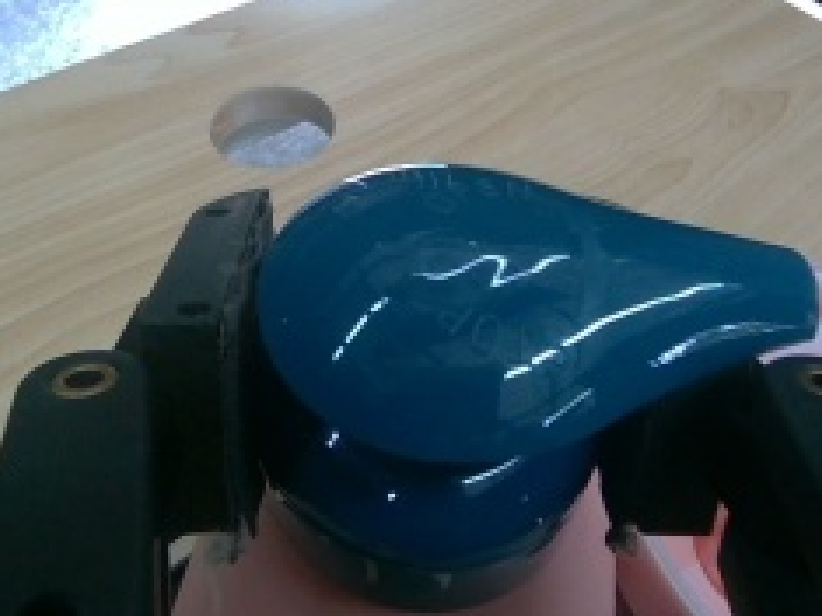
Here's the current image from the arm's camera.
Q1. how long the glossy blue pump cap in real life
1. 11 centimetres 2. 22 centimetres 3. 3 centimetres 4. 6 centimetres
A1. 4.

